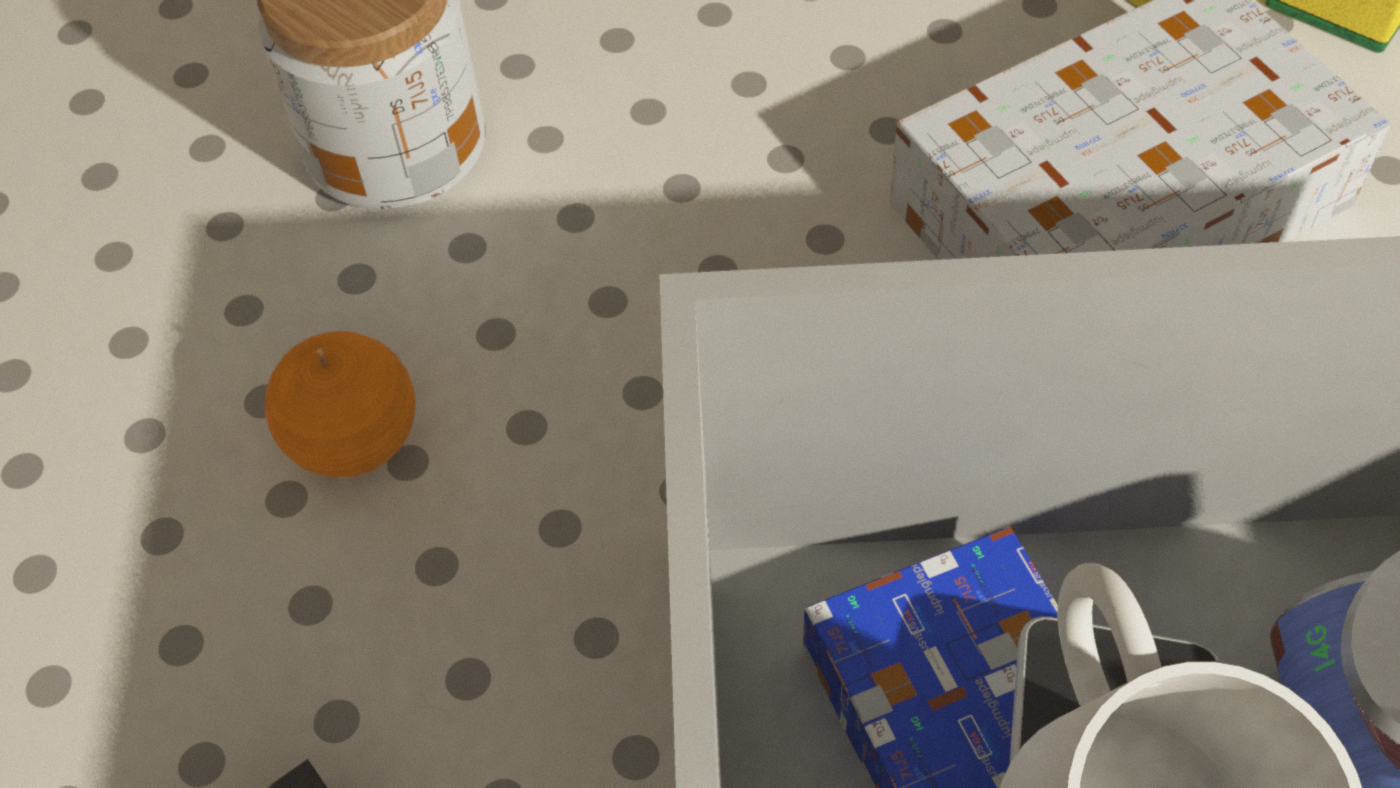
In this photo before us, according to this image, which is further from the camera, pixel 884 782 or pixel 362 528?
pixel 362 528

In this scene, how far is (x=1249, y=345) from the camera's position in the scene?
1.805 feet

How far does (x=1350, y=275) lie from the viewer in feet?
1.71

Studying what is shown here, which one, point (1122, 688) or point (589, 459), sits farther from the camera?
point (589, 459)

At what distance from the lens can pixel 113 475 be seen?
68.9 cm

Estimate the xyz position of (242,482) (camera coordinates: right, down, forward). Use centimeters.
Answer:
(-19.1, 3.7, 68.5)

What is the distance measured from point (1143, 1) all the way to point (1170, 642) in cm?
38.5

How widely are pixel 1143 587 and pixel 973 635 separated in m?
0.09

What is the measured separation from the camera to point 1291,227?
0.73m

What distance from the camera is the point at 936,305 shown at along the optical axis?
524mm

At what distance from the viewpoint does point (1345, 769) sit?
1.401 ft

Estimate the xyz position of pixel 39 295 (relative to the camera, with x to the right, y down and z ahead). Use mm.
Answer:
(-300, -45, 743)

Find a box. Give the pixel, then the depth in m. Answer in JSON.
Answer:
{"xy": [1139, 141], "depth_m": 0.698}

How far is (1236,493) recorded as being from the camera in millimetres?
634

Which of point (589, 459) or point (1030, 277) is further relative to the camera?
point (589, 459)

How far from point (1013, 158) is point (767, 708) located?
256mm

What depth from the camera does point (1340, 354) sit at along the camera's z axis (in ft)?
1.83

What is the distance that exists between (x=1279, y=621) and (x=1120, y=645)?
0.17 m
